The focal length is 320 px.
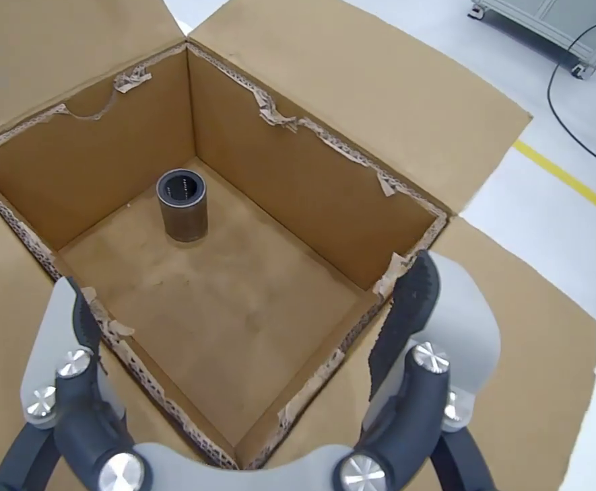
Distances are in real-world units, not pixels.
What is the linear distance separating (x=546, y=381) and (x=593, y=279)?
154.3 cm

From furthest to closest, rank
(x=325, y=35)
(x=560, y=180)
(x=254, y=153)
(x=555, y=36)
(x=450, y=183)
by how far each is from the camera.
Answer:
(x=555, y=36) → (x=560, y=180) → (x=254, y=153) → (x=325, y=35) → (x=450, y=183)

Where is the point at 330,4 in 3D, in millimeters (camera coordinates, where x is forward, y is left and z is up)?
(313, -31, 234)

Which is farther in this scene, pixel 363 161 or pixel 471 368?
pixel 363 161

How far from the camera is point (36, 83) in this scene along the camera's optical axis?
22.8 cm

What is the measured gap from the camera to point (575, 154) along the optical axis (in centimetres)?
178.5

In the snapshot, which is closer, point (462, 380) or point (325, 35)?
point (462, 380)

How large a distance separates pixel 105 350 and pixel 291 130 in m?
0.231

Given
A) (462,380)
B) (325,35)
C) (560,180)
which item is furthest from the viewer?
(560,180)

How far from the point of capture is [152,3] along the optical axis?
0.935 feet

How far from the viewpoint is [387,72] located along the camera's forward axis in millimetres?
288

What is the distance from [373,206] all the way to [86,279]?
30.2cm

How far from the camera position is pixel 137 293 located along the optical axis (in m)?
0.321

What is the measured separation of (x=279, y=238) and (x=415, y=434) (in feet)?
1.081

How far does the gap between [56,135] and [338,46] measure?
263 millimetres

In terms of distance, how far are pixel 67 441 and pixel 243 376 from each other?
0.842ft

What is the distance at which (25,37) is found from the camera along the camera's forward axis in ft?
0.725

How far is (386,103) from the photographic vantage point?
10.93 inches

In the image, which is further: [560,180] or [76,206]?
[560,180]

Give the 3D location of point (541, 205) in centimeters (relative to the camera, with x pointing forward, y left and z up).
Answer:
(151.5, -107.8, 17.9)

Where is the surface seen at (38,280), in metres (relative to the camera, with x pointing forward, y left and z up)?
(0.161, 0.148, -0.020)

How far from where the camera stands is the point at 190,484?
5.3 centimetres

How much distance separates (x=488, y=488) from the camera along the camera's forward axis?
0.236 ft
